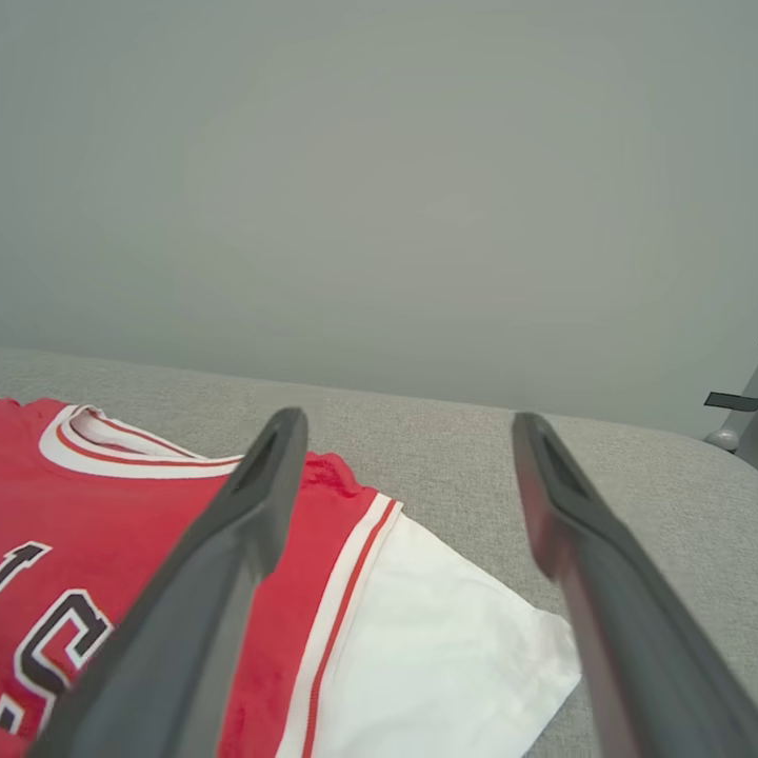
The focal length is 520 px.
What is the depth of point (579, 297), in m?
0.560
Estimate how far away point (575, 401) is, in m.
0.635
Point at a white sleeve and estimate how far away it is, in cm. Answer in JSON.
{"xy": [454, 680], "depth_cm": 22.5}
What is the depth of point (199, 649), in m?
0.064
